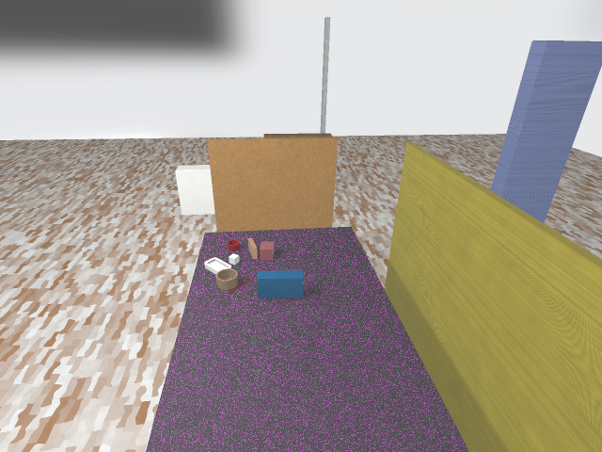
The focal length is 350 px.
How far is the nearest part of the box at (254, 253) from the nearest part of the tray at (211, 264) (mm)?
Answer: 79
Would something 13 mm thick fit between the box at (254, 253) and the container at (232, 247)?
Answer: yes
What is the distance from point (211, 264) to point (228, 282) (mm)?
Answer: 131
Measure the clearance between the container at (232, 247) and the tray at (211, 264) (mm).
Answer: 67
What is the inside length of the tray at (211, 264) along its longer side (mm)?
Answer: 66
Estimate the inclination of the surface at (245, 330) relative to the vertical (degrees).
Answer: 90
